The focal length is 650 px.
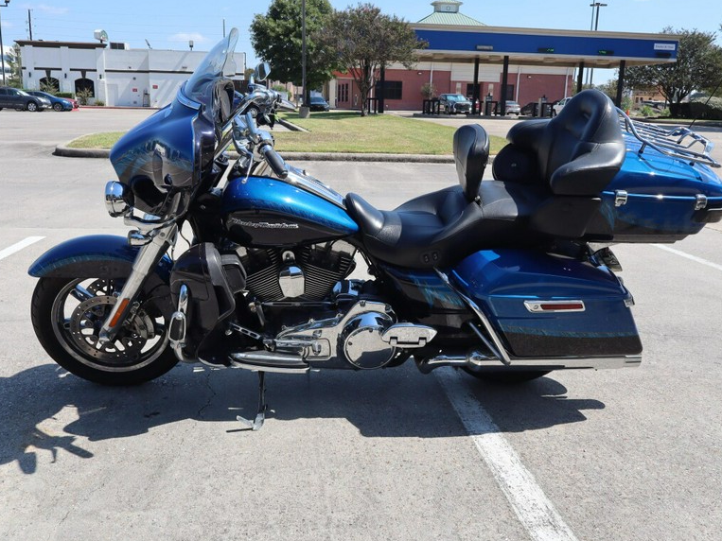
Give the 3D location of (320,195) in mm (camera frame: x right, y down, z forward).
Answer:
(-204, -377, 3242)

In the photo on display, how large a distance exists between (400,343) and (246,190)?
1.09m

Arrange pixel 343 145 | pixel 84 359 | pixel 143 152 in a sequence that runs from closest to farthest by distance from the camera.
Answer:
pixel 143 152 < pixel 84 359 < pixel 343 145

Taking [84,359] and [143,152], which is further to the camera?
[84,359]

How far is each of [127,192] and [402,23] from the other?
32005mm

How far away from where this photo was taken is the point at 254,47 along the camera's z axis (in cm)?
4928

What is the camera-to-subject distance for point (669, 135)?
368 cm

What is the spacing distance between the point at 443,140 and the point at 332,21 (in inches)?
670

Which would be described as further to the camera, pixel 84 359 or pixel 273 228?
pixel 84 359

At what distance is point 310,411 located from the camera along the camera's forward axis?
357cm

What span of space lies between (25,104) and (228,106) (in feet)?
140

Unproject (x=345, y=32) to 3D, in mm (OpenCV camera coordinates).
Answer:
(-759, -11930, 32492)

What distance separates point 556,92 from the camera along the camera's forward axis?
61.4 metres

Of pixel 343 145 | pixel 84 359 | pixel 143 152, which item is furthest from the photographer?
pixel 343 145

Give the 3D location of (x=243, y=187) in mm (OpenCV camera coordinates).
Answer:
(-572, -403, 3151)

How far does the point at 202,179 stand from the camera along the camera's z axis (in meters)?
3.22

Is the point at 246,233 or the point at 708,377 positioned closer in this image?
the point at 246,233

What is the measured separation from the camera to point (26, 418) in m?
3.39

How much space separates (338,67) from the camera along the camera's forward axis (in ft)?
124

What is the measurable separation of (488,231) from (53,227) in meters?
5.96

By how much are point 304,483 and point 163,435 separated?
85 cm

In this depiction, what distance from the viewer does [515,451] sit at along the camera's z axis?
3.24 metres

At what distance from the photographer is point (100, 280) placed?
3680 mm
